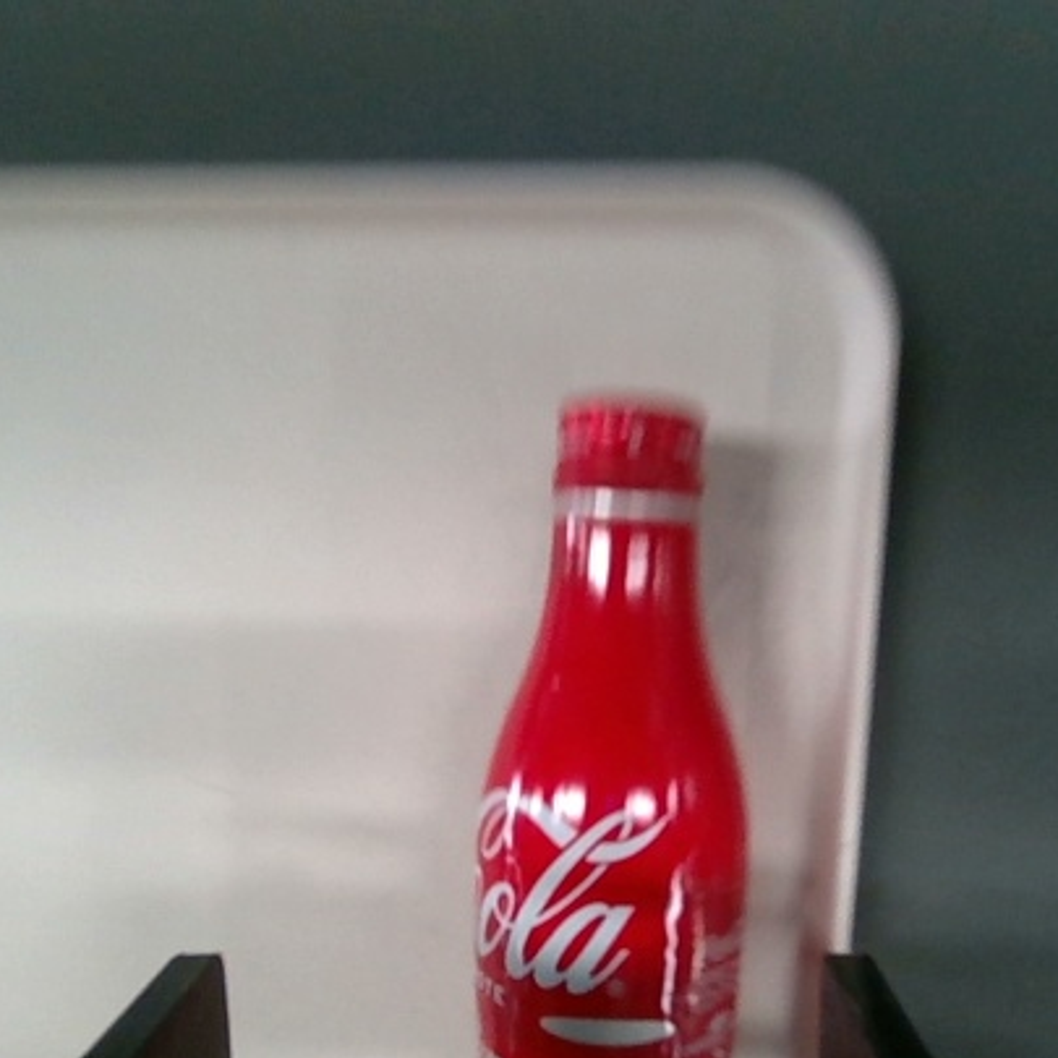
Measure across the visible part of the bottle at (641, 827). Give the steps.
Real size ≈ 4.9 cm
Opposite edges: (479, 826), (743, 828)
Size in the image = √((743 − 479)² + (828 − 826)²) = 264 px
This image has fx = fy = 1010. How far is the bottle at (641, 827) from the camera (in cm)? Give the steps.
Depth = focal length × real size / size in the image = 1010 × 4.9 / 264 = 18.7 cm
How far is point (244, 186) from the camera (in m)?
0.234
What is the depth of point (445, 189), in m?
0.227
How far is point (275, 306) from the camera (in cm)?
23.4
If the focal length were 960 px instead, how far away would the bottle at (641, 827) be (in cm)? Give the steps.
Depth = focal length × real size / size in the image = 960 × 4.9 / 264 = 17.8 cm
